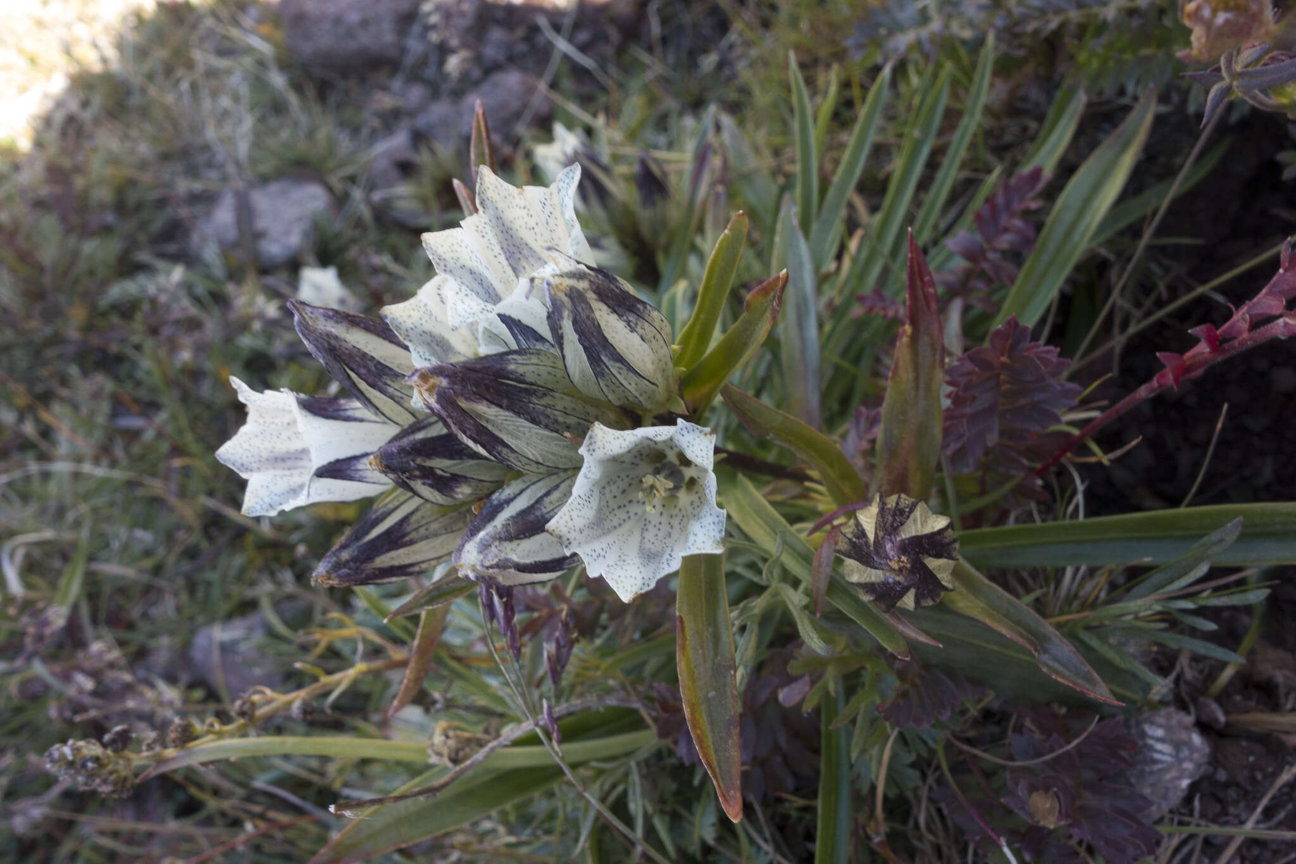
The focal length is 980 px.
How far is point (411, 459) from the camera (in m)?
0.158
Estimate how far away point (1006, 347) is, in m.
0.168
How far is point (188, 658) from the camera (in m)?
0.381
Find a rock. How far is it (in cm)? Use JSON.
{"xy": [267, 219], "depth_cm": 47.1}
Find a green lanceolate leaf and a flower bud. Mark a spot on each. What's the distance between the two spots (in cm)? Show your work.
Green lanceolate leaf: pixel (709, 674), depth ≈ 16.1 cm
Flower bud: pixel (514, 408), depth ≈ 15.3 cm
Gap in the image plane ≈ 5.3 cm
Depth gap = 16.1 - 15.3 = 0.8 cm
Distance = √(gap in the image plane² + depth gap²) = √(5.3² + 0.8²) = 5.4 cm
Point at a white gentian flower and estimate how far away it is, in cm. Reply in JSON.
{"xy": [492, 271], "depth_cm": 17.0}
